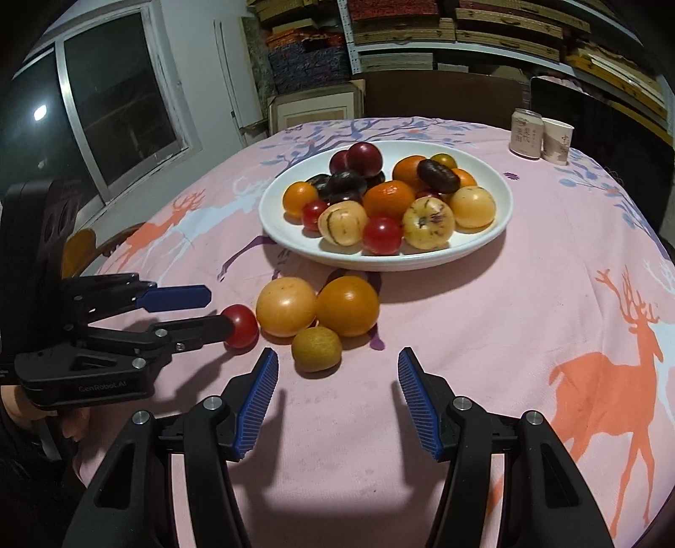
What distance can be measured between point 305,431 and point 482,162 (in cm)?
31.4

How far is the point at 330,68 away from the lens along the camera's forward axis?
3.703ft

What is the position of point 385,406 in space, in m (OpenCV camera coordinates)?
(0.025, 0.065, 0.129)

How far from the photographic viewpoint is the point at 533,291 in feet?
0.517

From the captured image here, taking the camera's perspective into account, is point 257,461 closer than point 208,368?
Yes

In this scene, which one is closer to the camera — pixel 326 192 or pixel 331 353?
pixel 331 353

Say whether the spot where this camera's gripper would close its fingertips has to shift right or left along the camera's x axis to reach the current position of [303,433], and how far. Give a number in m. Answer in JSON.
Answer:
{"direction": "left", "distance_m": 0.021}

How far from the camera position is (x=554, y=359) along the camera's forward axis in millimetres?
117

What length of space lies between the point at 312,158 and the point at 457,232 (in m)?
0.213

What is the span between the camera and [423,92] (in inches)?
38.61

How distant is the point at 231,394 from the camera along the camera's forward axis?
0.083m

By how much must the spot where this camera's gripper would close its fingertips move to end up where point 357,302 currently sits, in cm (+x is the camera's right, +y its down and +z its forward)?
(0.9, -2.8, 1.6)

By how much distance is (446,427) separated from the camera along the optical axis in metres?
0.068

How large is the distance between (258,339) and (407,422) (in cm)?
11.3

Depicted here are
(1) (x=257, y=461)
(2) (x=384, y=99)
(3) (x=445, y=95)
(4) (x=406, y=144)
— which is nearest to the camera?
(1) (x=257, y=461)

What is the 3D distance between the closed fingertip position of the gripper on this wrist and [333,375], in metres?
0.026

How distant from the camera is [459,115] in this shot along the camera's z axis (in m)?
0.974

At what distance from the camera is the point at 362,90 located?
1077mm

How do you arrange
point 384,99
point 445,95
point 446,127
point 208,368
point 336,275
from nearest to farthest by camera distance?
1. point 208,368
2. point 336,275
3. point 446,127
4. point 445,95
5. point 384,99

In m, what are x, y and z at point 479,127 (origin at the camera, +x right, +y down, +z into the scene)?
(0.332, -0.379, 0.462)

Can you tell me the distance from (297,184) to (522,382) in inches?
9.80

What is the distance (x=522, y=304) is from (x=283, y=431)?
7.02 inches

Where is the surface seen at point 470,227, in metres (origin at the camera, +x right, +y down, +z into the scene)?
(0.114, -0.052, 0.202)

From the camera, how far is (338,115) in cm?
120.3

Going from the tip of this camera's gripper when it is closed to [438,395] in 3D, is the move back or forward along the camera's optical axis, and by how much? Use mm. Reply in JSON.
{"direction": "back", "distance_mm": 46}

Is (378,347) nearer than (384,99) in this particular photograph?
Yes
